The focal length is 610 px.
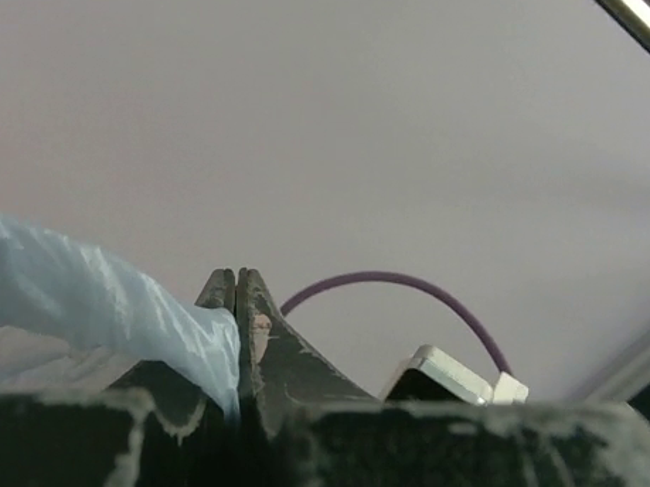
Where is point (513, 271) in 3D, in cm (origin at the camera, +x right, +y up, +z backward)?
(22.5, -3.2, -78.3)

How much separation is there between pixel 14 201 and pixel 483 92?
592 millimetres

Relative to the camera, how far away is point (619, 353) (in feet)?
2.673

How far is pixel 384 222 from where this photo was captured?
763 millimetres

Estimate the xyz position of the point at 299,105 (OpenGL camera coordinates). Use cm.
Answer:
(-3.2, 16.5, -72.5)

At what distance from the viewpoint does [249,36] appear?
703mm

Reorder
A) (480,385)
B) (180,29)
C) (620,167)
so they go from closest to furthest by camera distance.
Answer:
(480,385)
(180,29)
(620,167)

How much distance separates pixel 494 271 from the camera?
0.782m

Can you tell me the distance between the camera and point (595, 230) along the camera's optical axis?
773 mm

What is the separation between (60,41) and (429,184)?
1.575 ft

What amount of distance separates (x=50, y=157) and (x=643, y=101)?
70.6cm

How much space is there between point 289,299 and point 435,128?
275mm

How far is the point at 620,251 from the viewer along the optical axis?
0.781 m

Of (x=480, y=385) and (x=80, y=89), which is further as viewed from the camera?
(x=80, y=89)

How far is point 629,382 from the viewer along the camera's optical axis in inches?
32.06

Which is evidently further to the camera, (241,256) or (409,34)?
(241,256)

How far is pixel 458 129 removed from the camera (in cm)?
73.8

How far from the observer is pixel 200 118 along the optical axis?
72.4 cm

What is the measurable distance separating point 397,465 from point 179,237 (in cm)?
75.0

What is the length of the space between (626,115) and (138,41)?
57.4 centimetres

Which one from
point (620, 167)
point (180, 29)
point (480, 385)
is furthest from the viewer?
point (620, 167)

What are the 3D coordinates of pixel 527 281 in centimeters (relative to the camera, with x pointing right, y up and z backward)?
(24.2, -4.4, -78.7)

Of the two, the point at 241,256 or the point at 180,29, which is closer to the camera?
the point at 180,29
